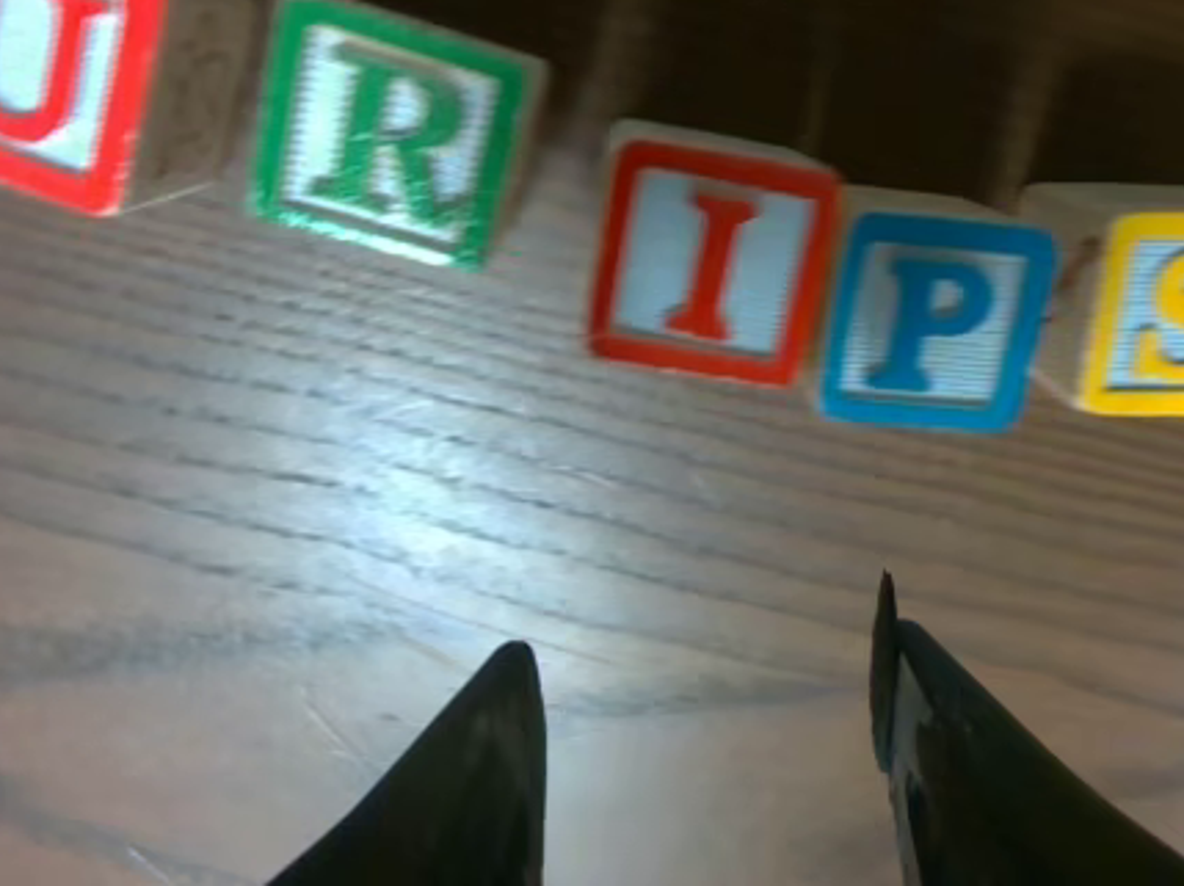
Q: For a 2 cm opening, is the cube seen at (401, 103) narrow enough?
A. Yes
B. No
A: B
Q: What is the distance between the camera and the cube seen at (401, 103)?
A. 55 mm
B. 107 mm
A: B
